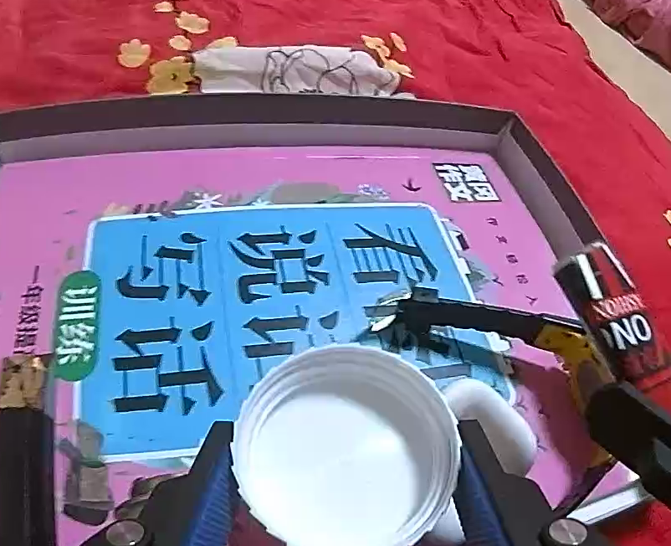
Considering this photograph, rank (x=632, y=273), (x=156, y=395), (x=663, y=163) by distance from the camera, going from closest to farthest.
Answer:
(x=156, y=395)
(x=632, y=273)
(x=663, y=163)

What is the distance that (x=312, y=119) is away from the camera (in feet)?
0.878

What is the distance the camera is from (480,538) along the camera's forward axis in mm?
85

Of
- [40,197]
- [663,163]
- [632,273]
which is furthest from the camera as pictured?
[663,163]

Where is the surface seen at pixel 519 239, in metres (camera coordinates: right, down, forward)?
(0.095, -0.018, 0.255)

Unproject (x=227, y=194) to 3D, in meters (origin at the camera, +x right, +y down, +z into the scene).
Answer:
(-0.052, -0.038, 0.241)

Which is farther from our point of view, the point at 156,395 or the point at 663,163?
the point at 663,163

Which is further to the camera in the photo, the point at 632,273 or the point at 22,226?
the point at 632,273

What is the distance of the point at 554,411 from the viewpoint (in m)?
0.192

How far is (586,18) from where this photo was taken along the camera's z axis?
0.621 meters

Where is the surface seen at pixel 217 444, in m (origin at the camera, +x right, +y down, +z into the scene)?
(-0.026, 0.036, 0.104)

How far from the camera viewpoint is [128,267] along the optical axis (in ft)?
0.671

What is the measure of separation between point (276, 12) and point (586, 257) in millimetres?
342

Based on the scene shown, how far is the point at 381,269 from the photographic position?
0.226 m

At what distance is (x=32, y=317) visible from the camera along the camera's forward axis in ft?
0.590

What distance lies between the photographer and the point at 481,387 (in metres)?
0.172

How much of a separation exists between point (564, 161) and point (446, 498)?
0.960ft

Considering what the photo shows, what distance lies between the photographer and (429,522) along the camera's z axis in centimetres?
9.8

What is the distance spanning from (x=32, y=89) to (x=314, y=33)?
20.9cm

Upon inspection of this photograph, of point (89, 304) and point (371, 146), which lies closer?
point (89, 304)

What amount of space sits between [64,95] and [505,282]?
0.275 m

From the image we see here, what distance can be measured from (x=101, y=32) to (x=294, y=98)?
0.174 metres

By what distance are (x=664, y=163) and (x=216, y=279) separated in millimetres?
379
